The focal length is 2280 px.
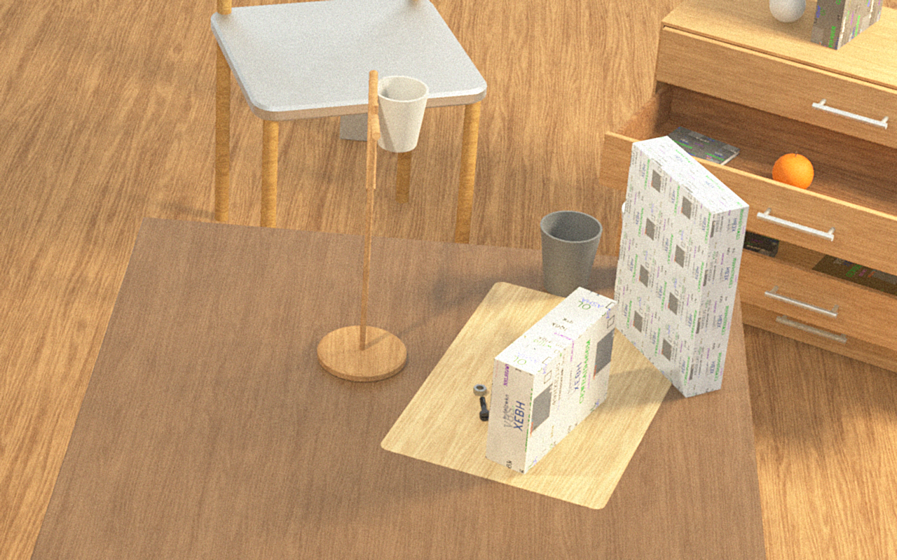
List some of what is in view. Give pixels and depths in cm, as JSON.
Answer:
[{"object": "nut", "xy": [479, 390], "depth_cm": 303.9}, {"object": "cup", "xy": [568, 250], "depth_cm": 320.9}]

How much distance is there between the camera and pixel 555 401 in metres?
2.905

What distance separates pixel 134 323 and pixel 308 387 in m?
0.279

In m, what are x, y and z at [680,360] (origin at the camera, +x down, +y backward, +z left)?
(0.108, -3.063, -0.312)

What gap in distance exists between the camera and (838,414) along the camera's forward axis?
414.8cm

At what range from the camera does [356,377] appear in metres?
3.046

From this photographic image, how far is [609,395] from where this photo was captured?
306.4cm

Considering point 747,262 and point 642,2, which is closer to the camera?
point 747,262

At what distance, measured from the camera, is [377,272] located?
328.9cm

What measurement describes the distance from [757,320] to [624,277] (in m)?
1.251

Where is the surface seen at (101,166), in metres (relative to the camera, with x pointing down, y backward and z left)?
(-0.237, -4.739, 0.723)

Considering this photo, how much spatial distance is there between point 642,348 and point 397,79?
1.646ft

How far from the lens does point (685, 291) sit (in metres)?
3.016

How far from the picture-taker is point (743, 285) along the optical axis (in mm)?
4207

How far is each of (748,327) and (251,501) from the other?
69.54 inches

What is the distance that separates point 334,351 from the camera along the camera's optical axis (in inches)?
121.51

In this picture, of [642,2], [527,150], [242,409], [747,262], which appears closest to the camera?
[242,409]

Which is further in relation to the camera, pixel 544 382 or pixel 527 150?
pixel 527 150
